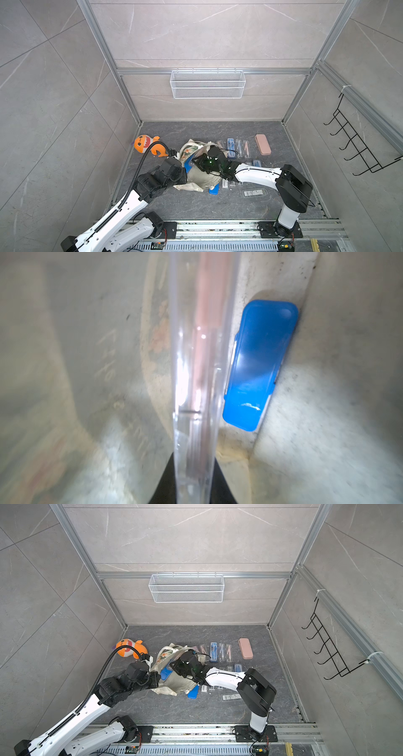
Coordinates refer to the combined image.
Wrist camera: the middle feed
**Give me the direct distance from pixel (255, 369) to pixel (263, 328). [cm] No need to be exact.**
4 cm.

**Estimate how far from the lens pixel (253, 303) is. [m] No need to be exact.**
0.14 m.

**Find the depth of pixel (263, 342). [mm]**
149 mm.

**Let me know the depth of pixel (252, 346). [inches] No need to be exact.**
6 in.

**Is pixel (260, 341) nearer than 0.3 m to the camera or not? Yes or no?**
Yes.

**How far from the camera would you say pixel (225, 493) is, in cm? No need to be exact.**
6 cm.

